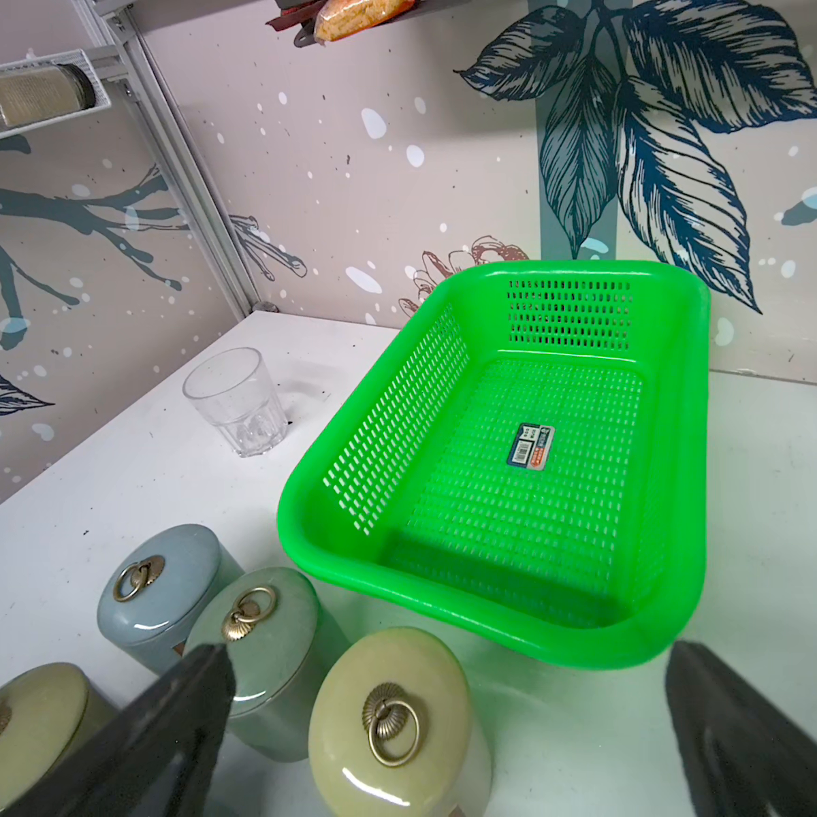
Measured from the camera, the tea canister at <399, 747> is 19.9 cm away.
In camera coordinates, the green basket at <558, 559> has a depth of 34.8 cm.
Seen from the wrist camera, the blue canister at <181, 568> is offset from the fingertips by 17.4 cm to the left.
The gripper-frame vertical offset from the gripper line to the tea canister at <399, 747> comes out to 12.5 cm down.
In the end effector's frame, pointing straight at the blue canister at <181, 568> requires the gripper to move down.
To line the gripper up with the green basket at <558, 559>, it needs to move 8.4 cm to the right.
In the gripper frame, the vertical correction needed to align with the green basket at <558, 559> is 16.6 cm down.
